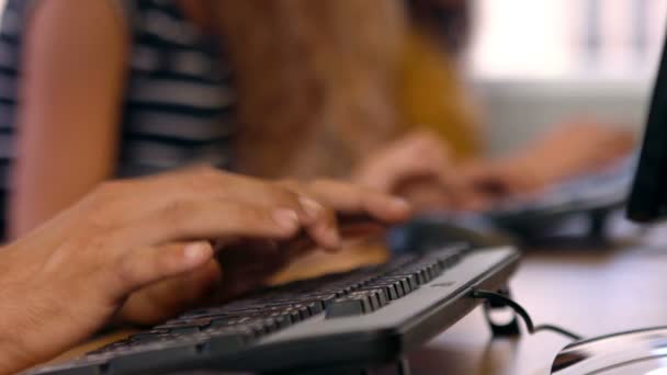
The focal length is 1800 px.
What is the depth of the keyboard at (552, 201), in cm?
149.2
